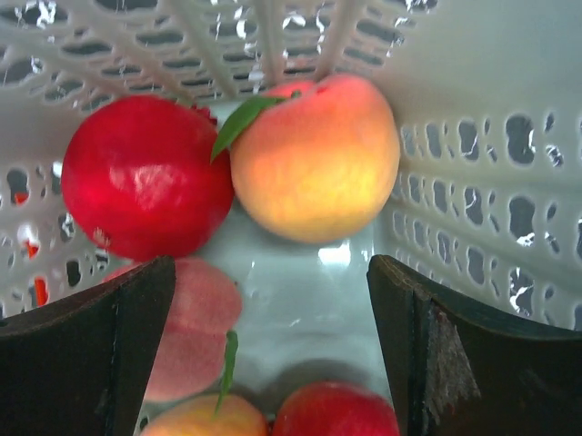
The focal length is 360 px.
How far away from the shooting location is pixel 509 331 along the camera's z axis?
6.7 centimetres

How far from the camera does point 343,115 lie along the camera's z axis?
136mm

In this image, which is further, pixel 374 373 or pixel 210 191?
pixel 374 373

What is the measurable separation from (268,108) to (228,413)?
159 mm

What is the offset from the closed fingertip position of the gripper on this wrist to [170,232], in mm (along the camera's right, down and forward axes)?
(-43, -12, 1)

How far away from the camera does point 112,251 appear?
0.508 feet

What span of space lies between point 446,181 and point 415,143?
0.024 m

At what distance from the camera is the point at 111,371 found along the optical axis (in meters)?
0.093

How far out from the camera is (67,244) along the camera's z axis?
16.2 centimetres

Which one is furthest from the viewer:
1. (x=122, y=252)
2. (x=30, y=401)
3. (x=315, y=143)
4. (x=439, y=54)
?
(x=122, y=252)

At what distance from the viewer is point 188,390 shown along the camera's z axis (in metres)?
0.180

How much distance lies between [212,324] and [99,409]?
8.6cm

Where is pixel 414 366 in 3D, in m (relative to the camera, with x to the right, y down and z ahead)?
(0.035, 0.041, 0.100)

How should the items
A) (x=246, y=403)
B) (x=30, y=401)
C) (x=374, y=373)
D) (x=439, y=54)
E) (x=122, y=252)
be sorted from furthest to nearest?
1. (x=374, y=373)
2. (x=246, y=403)
3. (x=122, y=252)
4. (x=439, y=54)
5. (x=30, y=401)

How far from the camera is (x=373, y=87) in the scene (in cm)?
14.7

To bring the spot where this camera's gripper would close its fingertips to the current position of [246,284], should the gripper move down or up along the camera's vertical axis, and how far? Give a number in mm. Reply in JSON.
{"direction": "down", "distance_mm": 23}

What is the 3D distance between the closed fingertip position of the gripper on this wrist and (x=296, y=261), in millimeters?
75

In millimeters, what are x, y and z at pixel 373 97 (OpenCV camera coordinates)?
(33, -50, 143)

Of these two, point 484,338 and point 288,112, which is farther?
point 288,112

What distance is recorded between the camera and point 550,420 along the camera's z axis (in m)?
0.055

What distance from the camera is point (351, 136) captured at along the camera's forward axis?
0.442 ft

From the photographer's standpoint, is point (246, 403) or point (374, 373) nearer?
point (246, 403)

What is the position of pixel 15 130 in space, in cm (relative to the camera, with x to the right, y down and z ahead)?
(-9.8, -3.2, 12.6)

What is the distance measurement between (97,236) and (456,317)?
13.6 cm

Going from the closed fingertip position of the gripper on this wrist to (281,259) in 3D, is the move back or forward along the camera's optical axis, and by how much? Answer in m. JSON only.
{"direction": "forward", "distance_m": 0.073}

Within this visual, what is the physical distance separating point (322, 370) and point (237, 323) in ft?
0.215

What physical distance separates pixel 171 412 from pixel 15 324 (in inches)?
5.63
